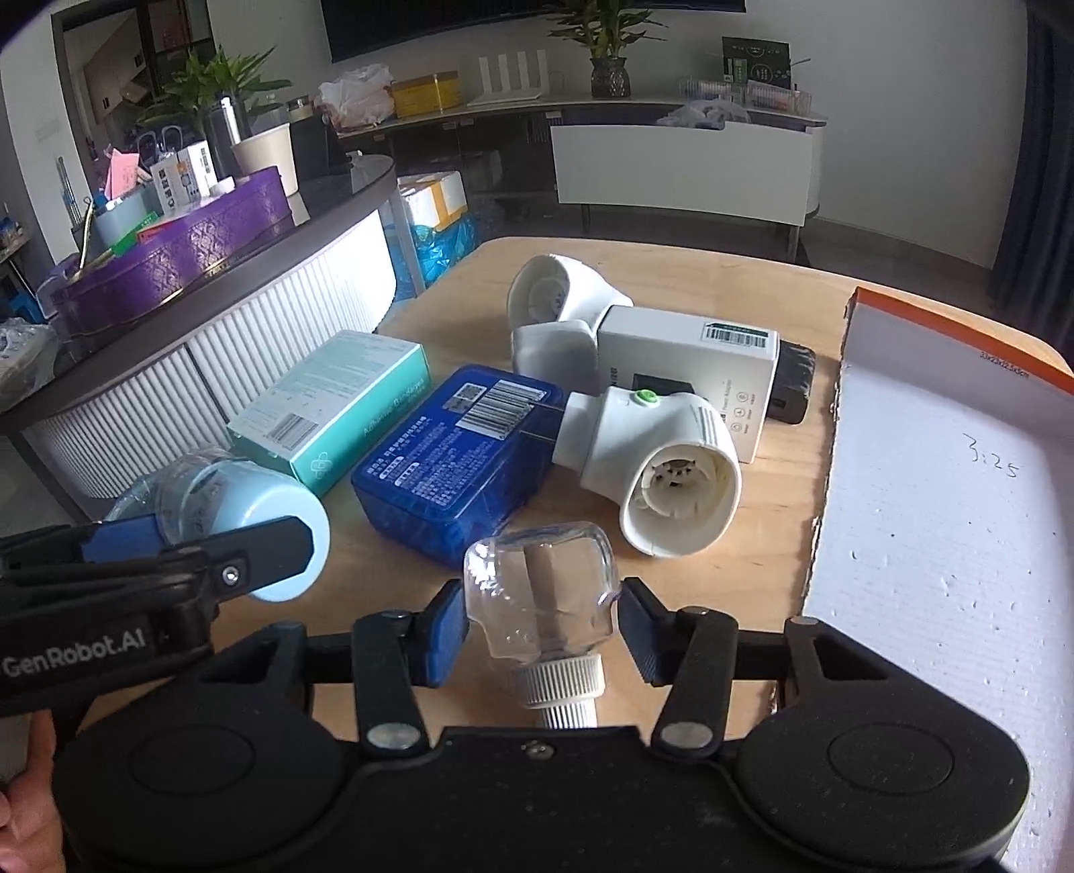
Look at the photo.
1. need distance the blue case @ (462, 457) to the open orange-edged box @ (940, 511)
Give it in mm.
About 217 millimetres
2. What's the camera depth reading for the white box @ (691, 356)? Give it in mm.
About 191 millimetres
3. Compute the real length of the blue case. Give it in mm.
About 96 millimetres
4. Guess how far the open orange-edged box @ (940, 511) is from the lens. Give it in mm.
About 178 millimetres
